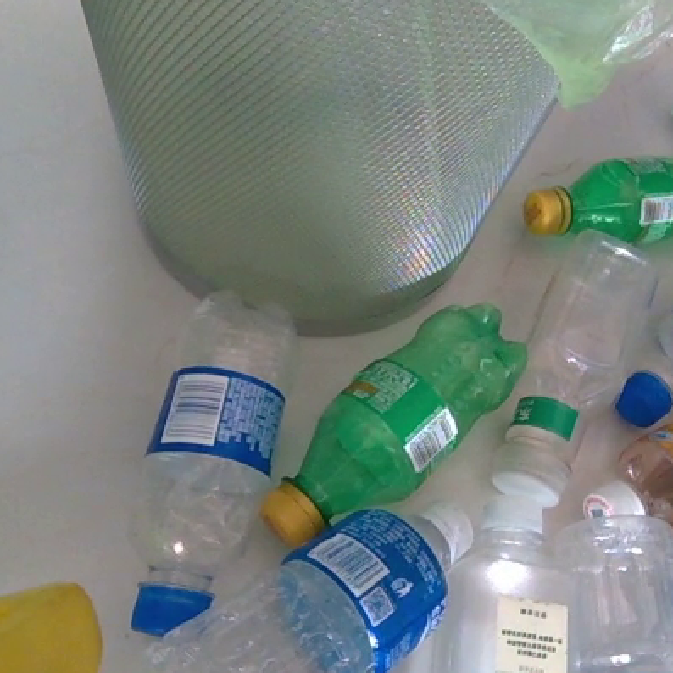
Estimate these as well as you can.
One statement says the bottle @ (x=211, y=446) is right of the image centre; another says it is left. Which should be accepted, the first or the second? the second
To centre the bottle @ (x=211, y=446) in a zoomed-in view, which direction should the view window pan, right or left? left
